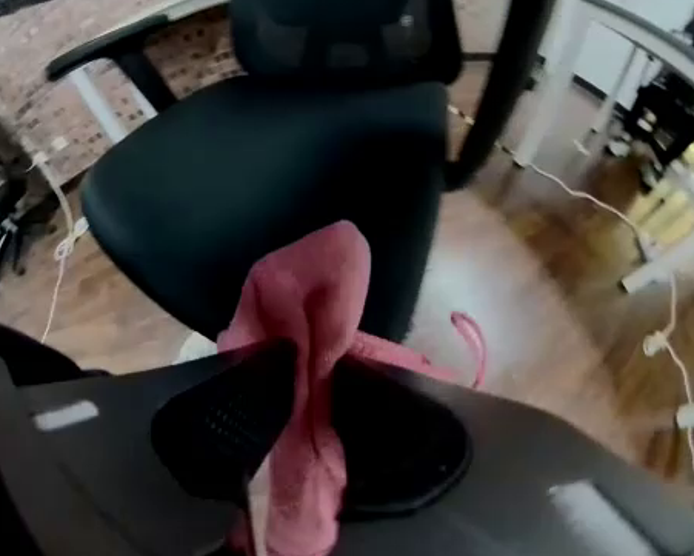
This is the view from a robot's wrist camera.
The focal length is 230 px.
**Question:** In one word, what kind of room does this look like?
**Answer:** Office

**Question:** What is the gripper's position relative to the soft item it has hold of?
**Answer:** The soft pink cloth is between the gripper's two dark fingers, in front of the black chair seat.

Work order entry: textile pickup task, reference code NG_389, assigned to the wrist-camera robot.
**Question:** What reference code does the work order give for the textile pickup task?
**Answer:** The work order gives the reference code NG_389.

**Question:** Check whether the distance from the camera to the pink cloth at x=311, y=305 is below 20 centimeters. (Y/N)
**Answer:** Y.

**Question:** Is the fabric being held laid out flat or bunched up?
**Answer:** The fabric is bunched up and creased where it is pinched.

